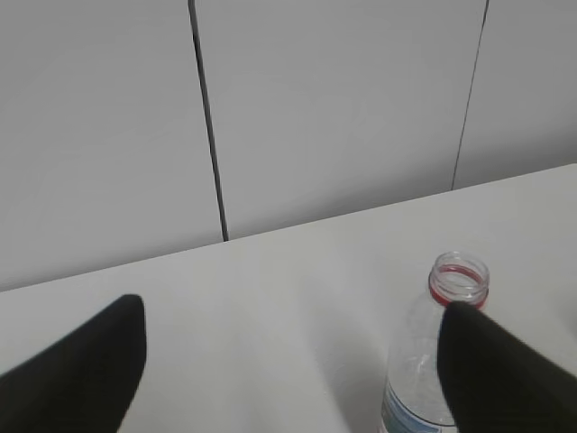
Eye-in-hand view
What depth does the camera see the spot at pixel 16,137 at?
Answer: 46.6 cm
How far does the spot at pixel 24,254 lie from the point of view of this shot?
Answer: 54.2 cm
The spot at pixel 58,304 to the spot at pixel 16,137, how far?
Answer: 19.5 cm
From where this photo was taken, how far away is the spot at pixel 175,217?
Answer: 58.5 cm
